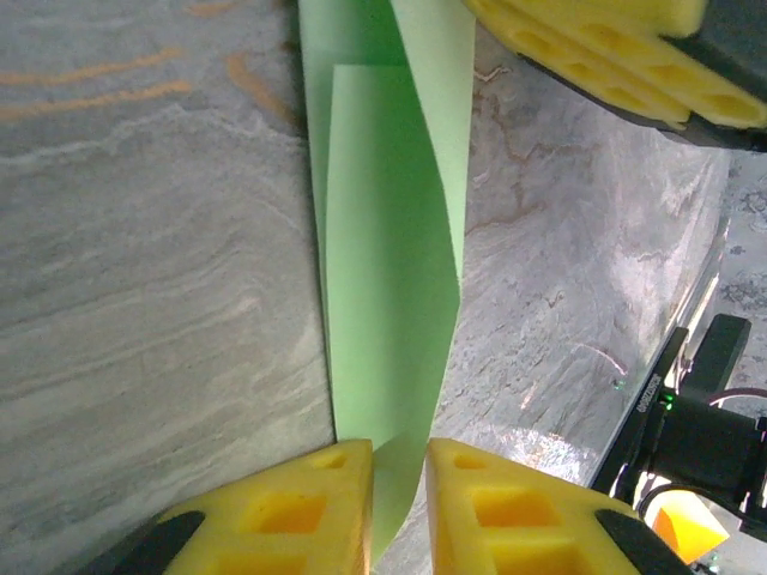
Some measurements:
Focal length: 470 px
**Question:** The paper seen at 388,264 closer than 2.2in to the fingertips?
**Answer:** yes

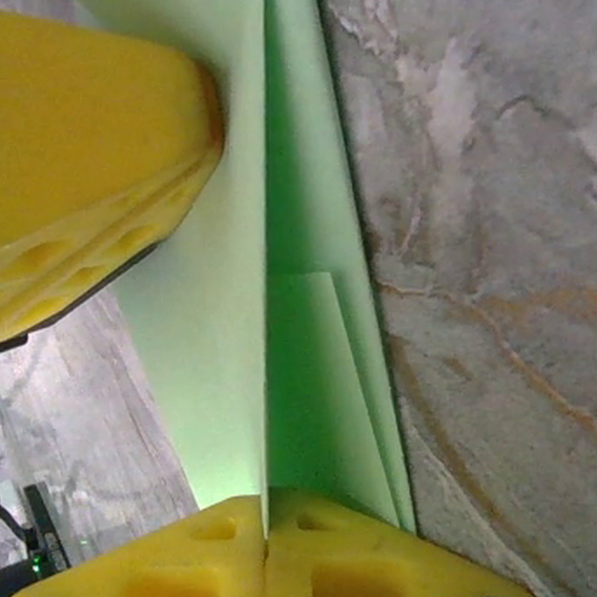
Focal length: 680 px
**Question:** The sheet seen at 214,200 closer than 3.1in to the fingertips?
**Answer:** yes

